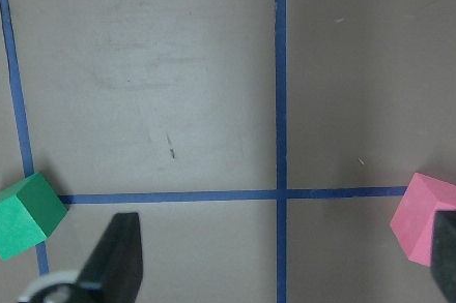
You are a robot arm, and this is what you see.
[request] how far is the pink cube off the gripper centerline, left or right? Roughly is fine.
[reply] Roughly 14 cm right.
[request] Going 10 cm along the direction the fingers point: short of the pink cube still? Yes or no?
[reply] Yes
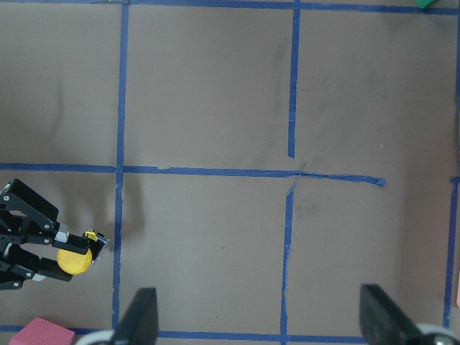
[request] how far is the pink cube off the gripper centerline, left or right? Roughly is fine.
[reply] Roughly 28 cm left.
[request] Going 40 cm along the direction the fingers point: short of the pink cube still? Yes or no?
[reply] No
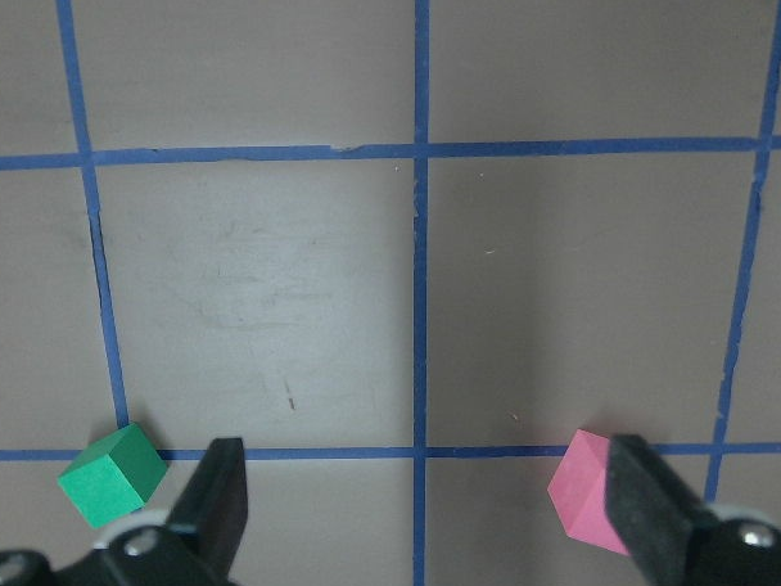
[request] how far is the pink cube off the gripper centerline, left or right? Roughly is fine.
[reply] Roughly 13 cm right.
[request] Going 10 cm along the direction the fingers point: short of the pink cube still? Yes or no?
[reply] Yes
